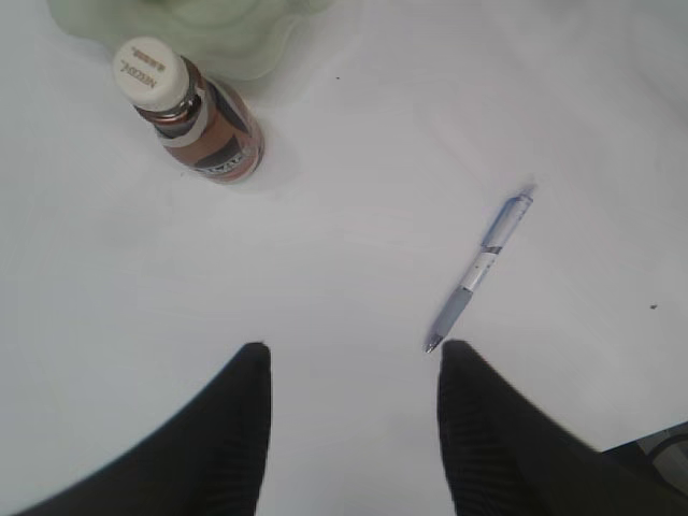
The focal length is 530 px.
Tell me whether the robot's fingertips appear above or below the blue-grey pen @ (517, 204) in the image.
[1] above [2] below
2
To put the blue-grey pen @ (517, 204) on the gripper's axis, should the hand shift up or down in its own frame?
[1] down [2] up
1
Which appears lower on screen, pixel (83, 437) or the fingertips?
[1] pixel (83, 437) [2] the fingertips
1
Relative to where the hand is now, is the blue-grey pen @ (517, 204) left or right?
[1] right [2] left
1
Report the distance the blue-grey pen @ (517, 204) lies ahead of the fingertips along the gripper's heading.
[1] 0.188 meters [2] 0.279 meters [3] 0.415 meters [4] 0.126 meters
2
